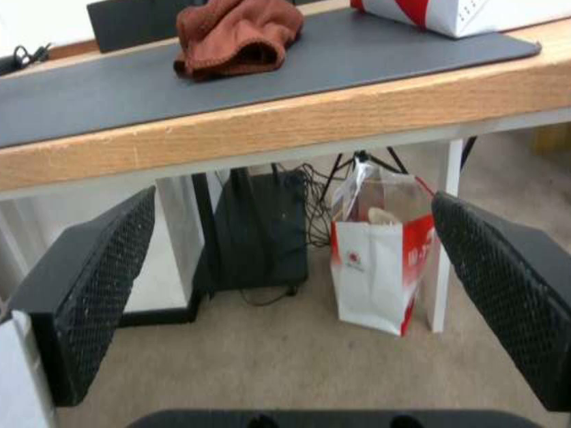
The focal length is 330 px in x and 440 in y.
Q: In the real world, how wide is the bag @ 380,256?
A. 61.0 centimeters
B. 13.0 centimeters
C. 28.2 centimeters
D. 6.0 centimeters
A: C.
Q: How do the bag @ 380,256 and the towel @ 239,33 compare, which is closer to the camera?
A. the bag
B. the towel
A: B.
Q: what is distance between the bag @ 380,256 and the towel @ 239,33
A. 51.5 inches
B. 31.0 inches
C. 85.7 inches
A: B.
